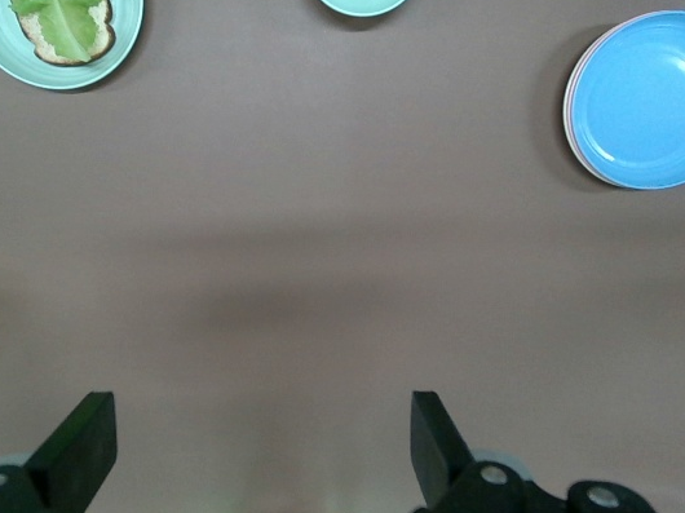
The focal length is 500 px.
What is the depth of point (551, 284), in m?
0.635
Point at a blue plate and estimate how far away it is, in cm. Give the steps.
Location: (637, 104)
Edges: (636, 20), (636, 188)
Size in the image = 188 − 20 = 168 px
True size ≈ 19.3 cm
Distance from the camera = focal length × true size / size in the image = 500 × 19.3 / 168 = 57.4 cm
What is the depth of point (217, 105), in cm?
58.9
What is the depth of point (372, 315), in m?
0.639
